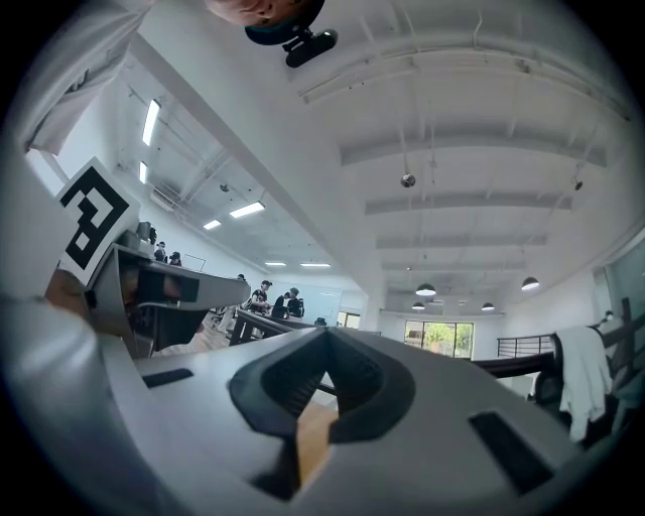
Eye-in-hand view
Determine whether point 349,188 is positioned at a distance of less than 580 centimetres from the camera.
Yes
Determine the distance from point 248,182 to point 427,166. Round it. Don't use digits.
Three hundred sixty-seven centimetres
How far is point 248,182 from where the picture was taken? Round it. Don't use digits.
Three hundred seventeen centimetres
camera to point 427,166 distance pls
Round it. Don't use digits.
Two hundred one centimetres
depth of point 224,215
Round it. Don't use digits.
Four hundred forty-six centimetres
